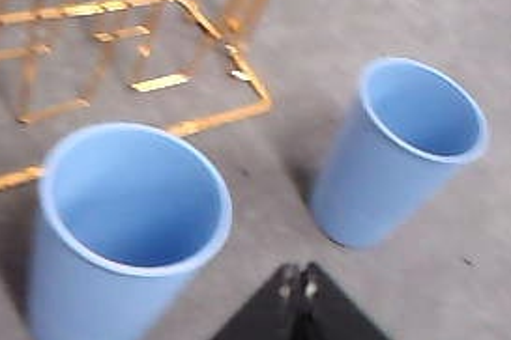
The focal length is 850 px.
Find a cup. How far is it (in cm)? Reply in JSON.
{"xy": [131, 217], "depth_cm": 42.5}
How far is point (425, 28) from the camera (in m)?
0.767
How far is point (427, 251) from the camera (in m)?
0.572
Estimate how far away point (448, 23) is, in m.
0.787
